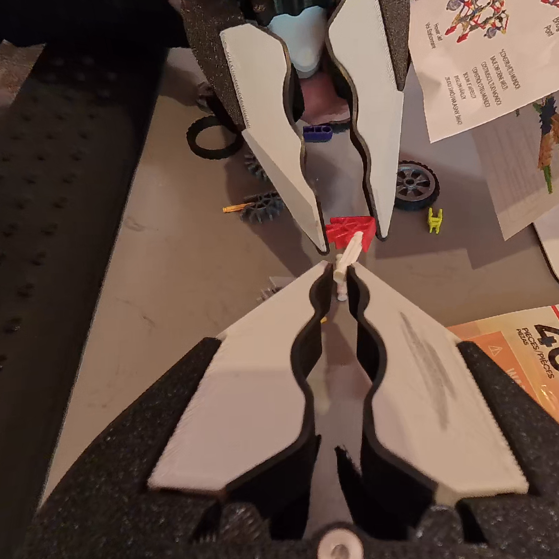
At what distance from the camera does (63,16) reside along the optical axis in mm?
343

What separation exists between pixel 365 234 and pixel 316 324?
0.278 ft

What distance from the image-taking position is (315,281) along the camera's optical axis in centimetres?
12.0

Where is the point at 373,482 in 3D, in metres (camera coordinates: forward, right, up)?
(0.073, 0.019, -0.041)

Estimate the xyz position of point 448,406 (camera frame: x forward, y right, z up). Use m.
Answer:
(0.071, 0.034, -0.026)

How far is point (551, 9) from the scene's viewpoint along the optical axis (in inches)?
5.86

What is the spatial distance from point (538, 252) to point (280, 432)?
0.837 ft

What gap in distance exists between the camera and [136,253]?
0.915 feet

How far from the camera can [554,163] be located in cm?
18.6

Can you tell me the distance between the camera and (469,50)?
170 mm

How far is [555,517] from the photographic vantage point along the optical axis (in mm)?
50

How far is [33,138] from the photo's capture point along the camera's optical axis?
0.314 metres

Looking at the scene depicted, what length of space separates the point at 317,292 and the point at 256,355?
34 mm

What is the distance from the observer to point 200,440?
2.83 inches

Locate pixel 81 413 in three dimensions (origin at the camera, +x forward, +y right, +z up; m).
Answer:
(0.223, -0.103, -0.073)

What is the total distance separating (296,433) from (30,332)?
0.681 ft

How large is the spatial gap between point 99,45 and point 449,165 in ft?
1.028
